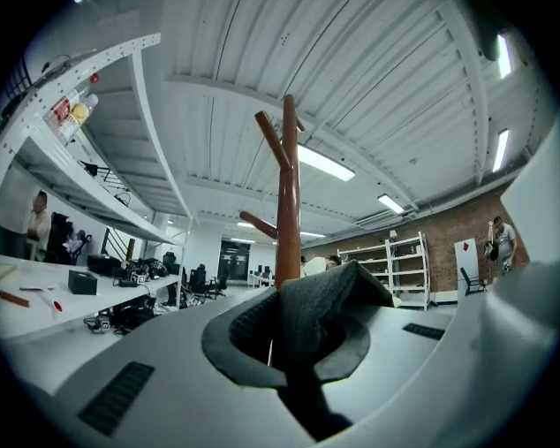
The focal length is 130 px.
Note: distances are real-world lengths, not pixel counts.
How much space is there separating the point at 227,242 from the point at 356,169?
15.448 feet

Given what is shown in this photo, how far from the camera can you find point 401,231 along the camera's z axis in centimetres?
321.2

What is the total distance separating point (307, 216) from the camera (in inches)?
150.75

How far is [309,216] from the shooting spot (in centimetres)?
375.8

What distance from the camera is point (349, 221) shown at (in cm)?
388.8

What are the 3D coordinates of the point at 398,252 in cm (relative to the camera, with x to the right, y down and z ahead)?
(356.4, 85.5, 318.1)

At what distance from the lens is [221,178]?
2453mm

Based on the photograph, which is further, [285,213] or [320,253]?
[320,253]

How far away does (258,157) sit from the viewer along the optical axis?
195.7 cm

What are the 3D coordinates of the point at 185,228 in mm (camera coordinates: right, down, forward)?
(-3448, 163, 4265)

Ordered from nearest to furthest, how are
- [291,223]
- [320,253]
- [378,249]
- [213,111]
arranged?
[291,223] < [213,111] < [378,249] < [320,253]

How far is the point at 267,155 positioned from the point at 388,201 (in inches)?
95.71

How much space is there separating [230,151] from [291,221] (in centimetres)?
214.7

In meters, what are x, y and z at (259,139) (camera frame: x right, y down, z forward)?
(-0.284, -1.160, 1.632)

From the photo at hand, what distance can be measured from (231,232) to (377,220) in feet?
16.392

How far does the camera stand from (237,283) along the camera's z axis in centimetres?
468.2

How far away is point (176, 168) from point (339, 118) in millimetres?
2811

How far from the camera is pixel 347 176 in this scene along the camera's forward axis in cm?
170.2

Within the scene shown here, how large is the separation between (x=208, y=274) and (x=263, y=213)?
10.048ft

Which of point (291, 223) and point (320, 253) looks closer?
point (291, 223)

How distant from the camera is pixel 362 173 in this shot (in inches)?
82.48

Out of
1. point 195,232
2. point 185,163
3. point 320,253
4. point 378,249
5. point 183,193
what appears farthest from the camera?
point 320,253
